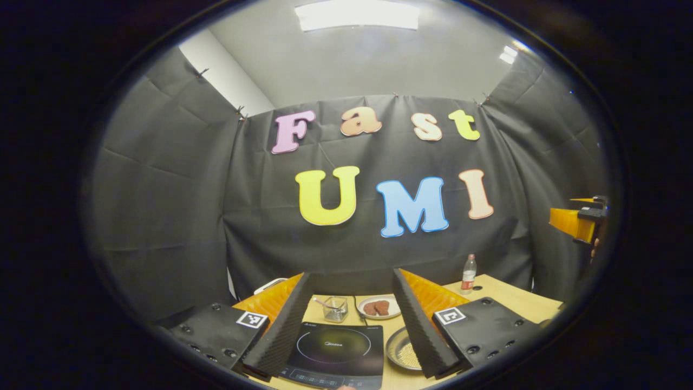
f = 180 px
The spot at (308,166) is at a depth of 40.2 in.
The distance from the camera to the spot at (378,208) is 36.3 in.
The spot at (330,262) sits 34.8 in from the camera.
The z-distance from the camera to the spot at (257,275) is 35.3 in.
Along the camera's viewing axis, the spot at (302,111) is 45.2 in out.
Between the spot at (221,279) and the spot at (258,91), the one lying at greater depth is the spot at (258,91).
